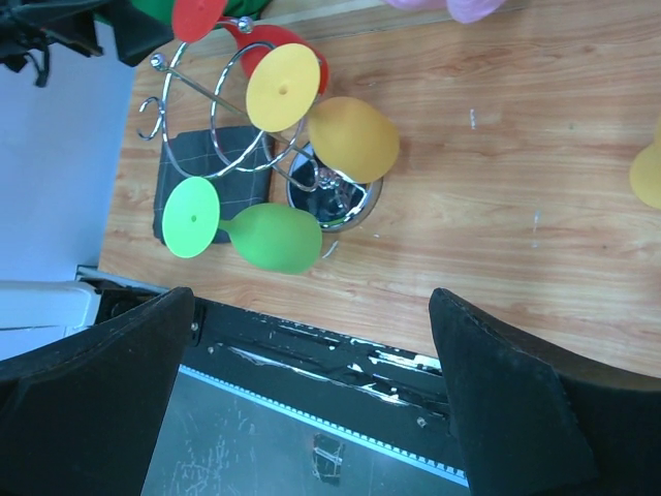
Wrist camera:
Input: Give me the range from the camera to the surface at (547, 320).
Output: about 42.4 cm
Input: Give me the range from the camera to the surface at (339, 428).
Output: about 52.3 cm
Input: Give me the range from the camera to the surface at (407, 105).
Output: about 53.7 cm
Input: Give me the range from the camera to the surface at (203, 172).
Output: about 67.1 cm
Input: Give me the range from the camera to the surface at (336, 400).
Output: about 53.0 cm
